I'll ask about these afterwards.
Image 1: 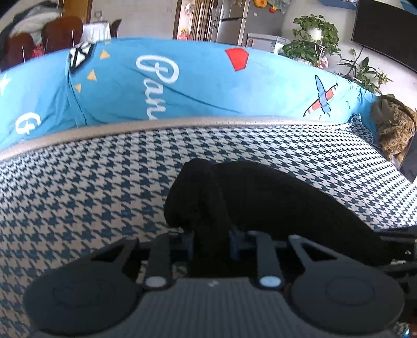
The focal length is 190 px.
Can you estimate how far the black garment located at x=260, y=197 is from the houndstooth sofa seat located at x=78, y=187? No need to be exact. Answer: about 22 centimeters
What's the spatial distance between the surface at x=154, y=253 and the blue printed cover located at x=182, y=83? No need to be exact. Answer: about 35 centimeters
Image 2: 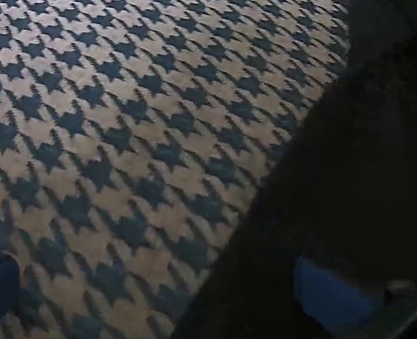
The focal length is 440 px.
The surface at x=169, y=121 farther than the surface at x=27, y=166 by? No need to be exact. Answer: about 3 centimeters
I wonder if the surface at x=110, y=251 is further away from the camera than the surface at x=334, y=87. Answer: no
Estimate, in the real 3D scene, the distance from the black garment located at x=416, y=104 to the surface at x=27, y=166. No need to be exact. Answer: about 22 centimeters
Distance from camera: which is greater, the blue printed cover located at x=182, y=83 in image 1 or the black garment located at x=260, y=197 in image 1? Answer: the blue printed cover
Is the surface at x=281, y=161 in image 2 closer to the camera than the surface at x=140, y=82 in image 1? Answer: yes
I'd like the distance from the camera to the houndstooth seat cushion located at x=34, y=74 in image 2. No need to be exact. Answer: about 22 centimeters
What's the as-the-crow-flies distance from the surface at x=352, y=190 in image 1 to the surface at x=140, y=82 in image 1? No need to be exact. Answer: about 45 centimeters
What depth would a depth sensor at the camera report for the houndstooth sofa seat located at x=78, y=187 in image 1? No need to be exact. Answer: about 21 centimeters
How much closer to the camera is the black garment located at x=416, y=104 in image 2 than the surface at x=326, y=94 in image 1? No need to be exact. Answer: 25 centimeters
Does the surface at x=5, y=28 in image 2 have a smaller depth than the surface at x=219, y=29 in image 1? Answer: yes
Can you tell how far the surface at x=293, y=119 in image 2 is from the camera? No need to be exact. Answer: about 22 centimeters
